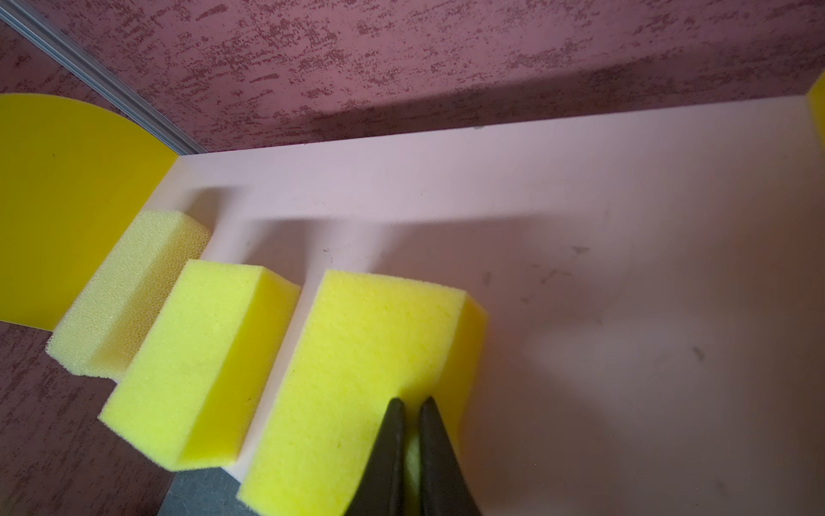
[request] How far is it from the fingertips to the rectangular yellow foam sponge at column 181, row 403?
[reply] Around 0.105 m
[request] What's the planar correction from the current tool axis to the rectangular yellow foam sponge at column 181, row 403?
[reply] Left: 0.098 m and down: 0.027 m
